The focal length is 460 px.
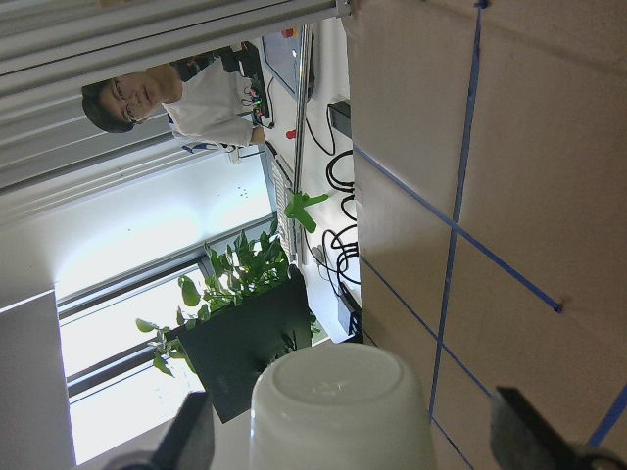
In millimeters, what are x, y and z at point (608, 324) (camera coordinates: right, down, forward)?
(263, 81, 407)

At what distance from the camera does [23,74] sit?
17.15 inches

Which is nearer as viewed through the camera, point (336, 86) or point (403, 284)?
point (403, 284)

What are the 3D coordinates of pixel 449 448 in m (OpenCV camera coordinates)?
(0.251, 0.403, 0.855)

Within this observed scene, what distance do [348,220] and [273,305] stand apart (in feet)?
0.887

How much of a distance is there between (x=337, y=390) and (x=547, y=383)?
0.464m

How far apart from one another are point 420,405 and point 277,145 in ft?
4.017

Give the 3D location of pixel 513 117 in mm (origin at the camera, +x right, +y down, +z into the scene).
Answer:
(179, -106, 412)

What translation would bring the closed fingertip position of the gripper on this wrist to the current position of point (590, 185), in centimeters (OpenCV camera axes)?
(21.1, -9.8, 20.9)

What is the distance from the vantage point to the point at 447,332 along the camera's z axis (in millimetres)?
685

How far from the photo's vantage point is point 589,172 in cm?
36.5

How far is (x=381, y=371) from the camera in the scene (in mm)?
158

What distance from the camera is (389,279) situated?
2.617 ft

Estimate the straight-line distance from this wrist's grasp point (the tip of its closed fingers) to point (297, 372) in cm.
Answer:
2.0

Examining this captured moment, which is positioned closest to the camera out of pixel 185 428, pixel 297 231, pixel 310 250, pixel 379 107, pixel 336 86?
pixel 185 428

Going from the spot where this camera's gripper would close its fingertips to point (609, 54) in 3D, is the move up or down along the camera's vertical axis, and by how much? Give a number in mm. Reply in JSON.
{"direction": "up", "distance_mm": 183}

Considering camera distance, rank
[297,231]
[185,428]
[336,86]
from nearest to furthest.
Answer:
[185,428] < [336,86] < [297,231]

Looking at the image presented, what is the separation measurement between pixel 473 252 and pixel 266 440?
450mm

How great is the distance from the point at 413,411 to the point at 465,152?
393 mm

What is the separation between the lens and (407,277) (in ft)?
2.411

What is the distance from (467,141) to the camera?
0.480m

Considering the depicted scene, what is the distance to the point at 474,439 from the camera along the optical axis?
2.455 ft

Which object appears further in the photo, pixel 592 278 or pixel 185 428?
pixel 592 278

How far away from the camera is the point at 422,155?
0.563 meters

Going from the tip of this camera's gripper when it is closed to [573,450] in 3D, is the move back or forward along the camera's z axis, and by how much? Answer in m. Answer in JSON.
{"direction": "back", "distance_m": 0.049}

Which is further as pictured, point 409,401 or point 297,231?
point 297,231

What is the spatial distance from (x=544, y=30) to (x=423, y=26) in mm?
148
